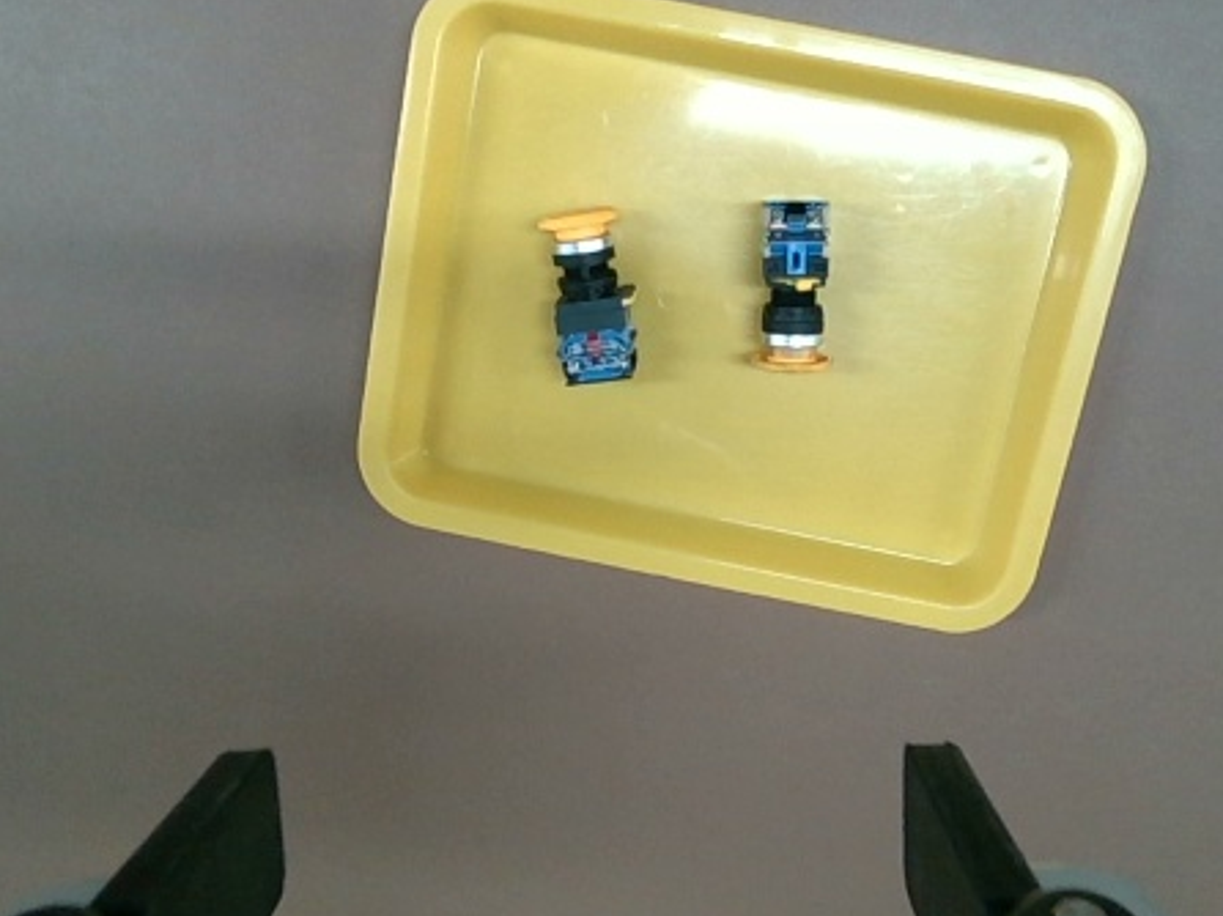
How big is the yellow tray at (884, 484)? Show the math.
Physical size ≈ 33.0 cm
Edges: (386, 234), (1089, 369)
Size in the image = √((1089 - 386)² + (369 - 234)²) = 716 px
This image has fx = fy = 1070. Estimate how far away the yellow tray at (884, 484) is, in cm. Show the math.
Depth = focal length × physical size / size in the image = 1070 × 33.0 / 716 = 49.3 cm
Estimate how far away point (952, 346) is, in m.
0.51
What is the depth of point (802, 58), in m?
0.47
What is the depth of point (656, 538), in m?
0.52
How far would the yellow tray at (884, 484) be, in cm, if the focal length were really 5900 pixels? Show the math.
Depth = focal length × physical size / size in the image = 5900 × 33.0 / 716 = 271.9 cm
